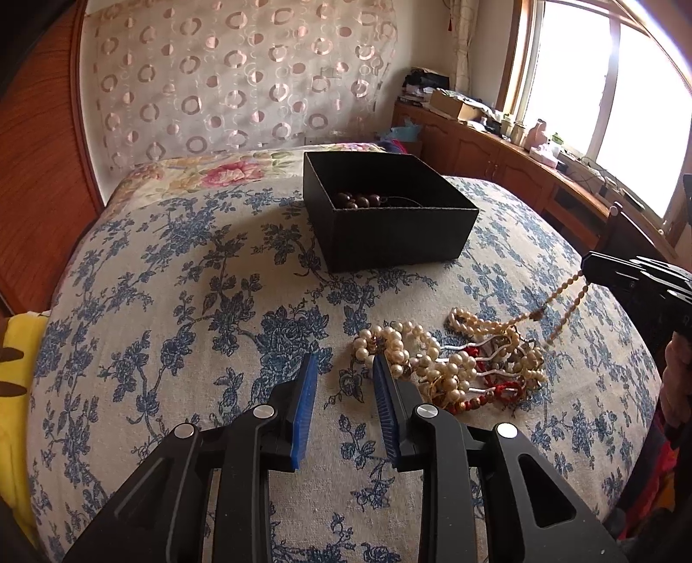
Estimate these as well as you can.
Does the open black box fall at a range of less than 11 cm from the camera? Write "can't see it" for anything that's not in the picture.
No
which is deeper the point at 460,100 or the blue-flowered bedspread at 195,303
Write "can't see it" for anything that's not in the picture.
The point at 460,100 is deeper.
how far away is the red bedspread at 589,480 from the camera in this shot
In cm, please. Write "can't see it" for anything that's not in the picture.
can't see it
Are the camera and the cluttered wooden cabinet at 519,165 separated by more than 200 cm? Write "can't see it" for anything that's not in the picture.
No
